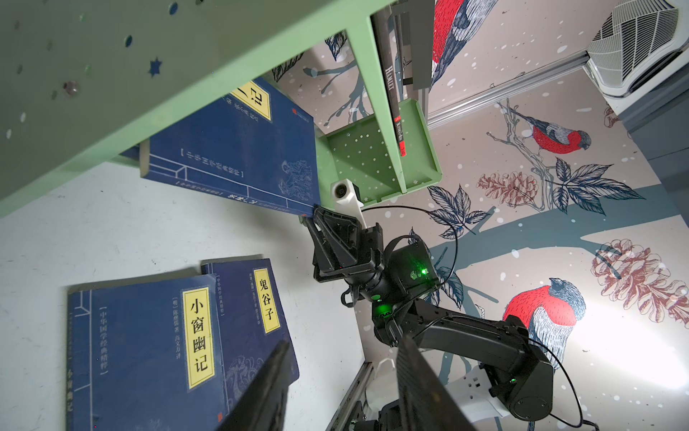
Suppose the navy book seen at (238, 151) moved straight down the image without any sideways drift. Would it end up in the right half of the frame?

no

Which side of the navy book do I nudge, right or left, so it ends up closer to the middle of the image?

left

